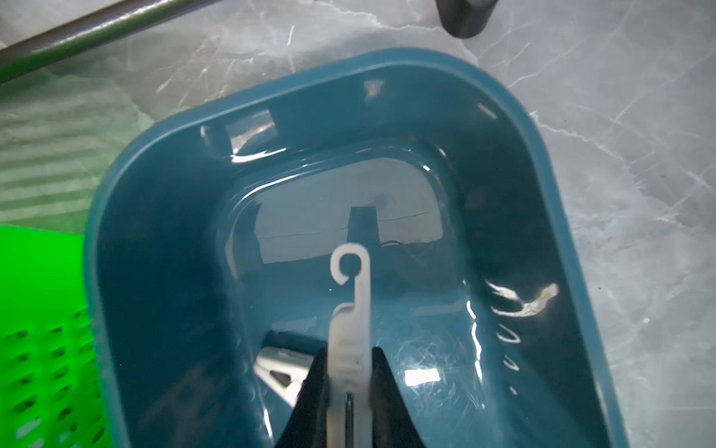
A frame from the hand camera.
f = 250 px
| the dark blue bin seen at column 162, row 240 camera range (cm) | 11 |
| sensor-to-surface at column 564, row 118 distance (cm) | 14 |
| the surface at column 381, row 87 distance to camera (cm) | 10 |
